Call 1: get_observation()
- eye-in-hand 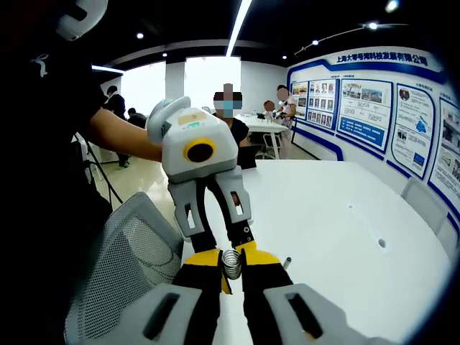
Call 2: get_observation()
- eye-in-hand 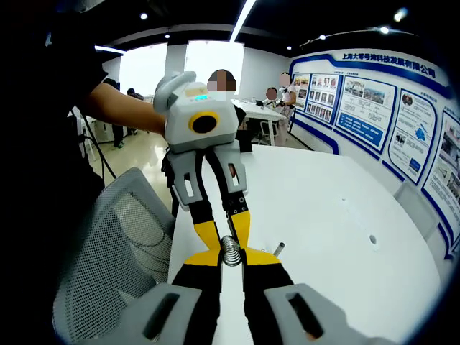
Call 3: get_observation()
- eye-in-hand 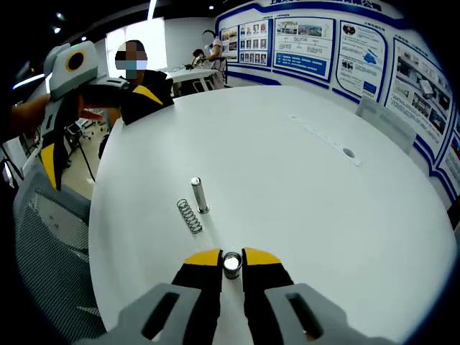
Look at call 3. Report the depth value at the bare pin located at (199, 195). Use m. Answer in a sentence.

It's 0.177m away.

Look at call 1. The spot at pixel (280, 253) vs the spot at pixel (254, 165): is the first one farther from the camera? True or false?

false

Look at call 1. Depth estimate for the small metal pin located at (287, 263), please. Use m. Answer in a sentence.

The depth is 0.243m.

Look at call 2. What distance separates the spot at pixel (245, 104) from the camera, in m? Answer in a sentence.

The depth is 3.043m.

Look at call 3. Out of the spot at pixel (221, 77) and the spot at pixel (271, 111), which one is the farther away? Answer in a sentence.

It would be the spot at pixel (221, 77).

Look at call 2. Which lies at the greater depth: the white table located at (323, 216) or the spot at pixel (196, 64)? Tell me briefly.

The spot at pixel (196, 64).

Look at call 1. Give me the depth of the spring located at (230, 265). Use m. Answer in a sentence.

The spring located at (230, 265) sits about 0.106m away.

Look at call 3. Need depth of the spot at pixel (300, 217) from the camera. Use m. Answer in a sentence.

I'd say 0.196m.

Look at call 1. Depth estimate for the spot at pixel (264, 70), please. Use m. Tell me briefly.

About 3.754m from the camera.

